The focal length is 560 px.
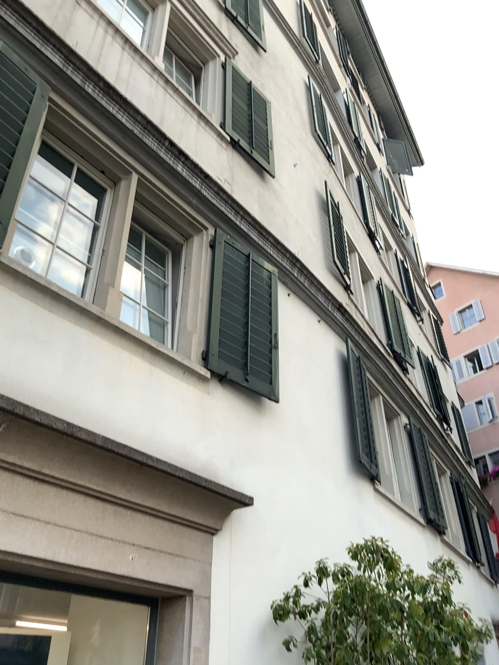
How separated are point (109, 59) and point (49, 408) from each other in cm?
288

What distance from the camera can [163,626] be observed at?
3045 mm

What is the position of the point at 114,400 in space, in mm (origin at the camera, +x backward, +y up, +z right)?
(-3145, -391, -769)

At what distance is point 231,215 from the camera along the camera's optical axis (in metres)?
4.78

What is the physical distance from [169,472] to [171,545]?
1.35 feet

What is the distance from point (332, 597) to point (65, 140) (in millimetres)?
3402

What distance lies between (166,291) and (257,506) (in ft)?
5.58

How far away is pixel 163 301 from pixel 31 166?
4.19 ft

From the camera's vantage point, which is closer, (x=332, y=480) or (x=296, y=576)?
(x=296, y=576)

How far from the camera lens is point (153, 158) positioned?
4.18 metres

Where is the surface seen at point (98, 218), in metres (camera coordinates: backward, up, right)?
(-3.91, 0.79, -1.06)

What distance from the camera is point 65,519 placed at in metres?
2.61

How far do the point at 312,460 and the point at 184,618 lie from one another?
6.35 feet

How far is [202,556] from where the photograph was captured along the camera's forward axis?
3.29 m

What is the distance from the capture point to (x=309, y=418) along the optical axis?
4934 millimetres

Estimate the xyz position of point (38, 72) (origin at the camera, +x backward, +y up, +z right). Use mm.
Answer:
(-3484, 1615, -1323)

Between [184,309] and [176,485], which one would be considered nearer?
[176,485]

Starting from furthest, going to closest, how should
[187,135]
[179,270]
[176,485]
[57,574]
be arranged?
[187,135]
[179,270]
[176,485]
[57,574]

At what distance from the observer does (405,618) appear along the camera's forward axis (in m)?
3.27

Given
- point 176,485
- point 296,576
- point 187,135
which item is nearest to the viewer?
point 176,485

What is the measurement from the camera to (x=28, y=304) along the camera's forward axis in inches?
113

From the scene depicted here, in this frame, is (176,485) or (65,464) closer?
(65,464)

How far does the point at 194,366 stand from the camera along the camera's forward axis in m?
3.85
